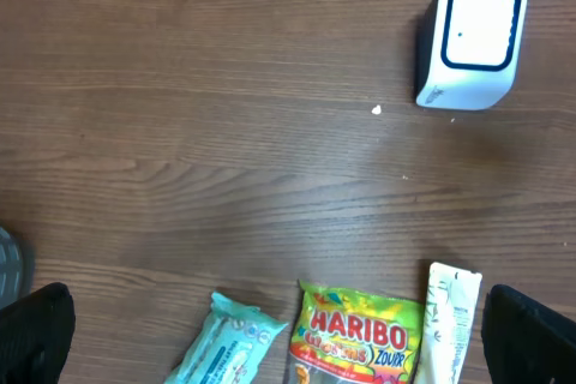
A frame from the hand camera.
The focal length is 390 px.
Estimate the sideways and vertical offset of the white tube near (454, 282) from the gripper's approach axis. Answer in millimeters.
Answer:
188 millimeters to the right / 210 millimeters down
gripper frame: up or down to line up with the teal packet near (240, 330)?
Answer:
down
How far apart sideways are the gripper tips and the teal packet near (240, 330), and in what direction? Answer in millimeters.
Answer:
32 millimeters to the left
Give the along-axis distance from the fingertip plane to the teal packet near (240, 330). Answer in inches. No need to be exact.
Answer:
8 inches
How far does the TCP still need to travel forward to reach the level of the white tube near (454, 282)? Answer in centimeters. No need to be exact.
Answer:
24 centimeters
